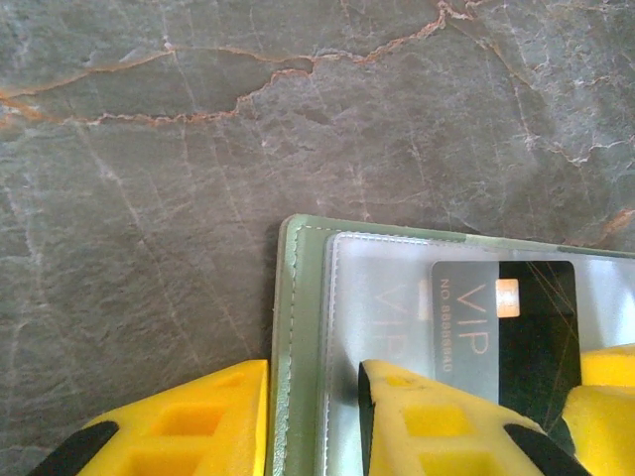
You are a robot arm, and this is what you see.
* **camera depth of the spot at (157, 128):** 3.5 in
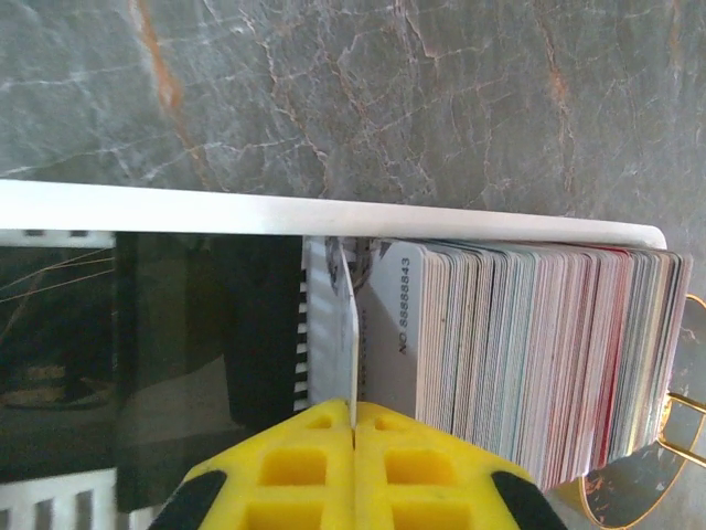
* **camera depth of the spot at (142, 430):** 5.0 in
